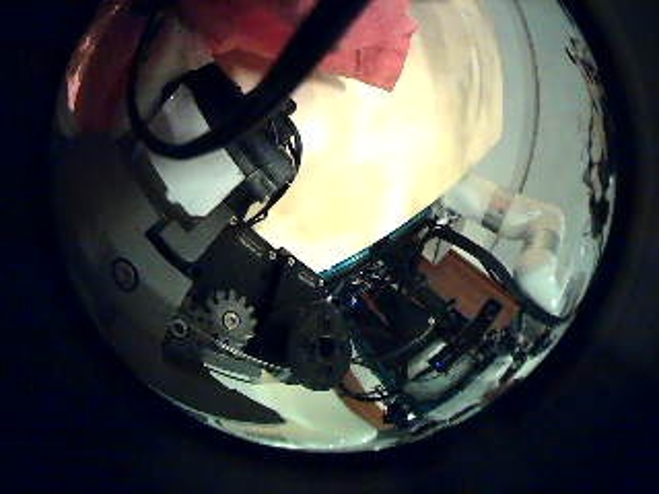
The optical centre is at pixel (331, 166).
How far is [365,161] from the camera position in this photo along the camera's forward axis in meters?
0.15

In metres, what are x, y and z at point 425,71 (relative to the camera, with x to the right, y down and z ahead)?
(0.108, -0.111, 0.145)

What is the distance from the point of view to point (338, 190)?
0.481 feet

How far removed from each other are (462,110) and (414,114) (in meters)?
0.14

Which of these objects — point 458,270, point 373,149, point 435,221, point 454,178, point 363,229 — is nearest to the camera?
point 373,149

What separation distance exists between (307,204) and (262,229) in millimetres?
47

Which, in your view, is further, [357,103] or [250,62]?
[357,103]

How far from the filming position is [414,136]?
0.548 ft

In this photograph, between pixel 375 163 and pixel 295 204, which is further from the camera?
pixel 375 163

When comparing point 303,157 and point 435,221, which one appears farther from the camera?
point 435,221

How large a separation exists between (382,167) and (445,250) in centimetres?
143.2

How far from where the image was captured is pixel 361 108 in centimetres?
12.9

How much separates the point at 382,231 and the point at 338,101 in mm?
175

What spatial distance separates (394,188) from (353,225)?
0.216 ft

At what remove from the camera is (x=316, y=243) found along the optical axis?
0.16m

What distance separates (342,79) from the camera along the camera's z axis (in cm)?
11.4

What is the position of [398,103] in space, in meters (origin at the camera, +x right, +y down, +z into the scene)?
(0.067, -0.063, 0.143)

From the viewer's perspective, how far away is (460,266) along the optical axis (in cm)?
96.7

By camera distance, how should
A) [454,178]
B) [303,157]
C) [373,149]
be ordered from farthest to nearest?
[454,178], [373,149], [303,157]

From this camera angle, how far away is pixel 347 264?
0.27m

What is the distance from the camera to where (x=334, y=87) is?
114 millimetres

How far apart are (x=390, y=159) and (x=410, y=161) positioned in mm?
37

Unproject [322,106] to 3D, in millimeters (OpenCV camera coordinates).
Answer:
(-7, -47, 115)
